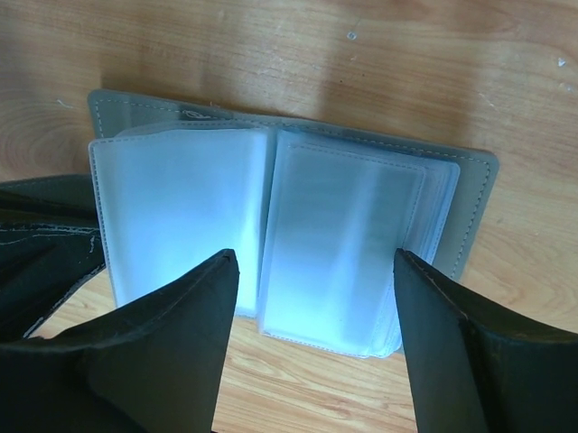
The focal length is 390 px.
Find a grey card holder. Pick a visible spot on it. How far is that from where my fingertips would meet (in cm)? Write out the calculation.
Where the fingertips would meet: at (299, 261), depth ≈ 14.9 cm
Grey card holder: at (317, 194), depth ≈ 14.5 cm
Ahead = object depth - fingertip depth = 14.5 - 14.9 = -0.4 cm
Right of the fingertips ≈ 0.7 cm
Down from the fingertips ≈ -2.5 cm
Distance = √(ahead² + right² + down²) = √((-0.4)² + 0.7² + (-2.5)²) = 2.6 cm
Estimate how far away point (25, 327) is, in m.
0.144
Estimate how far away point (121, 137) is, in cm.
12.1
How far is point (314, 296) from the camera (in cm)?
16.5
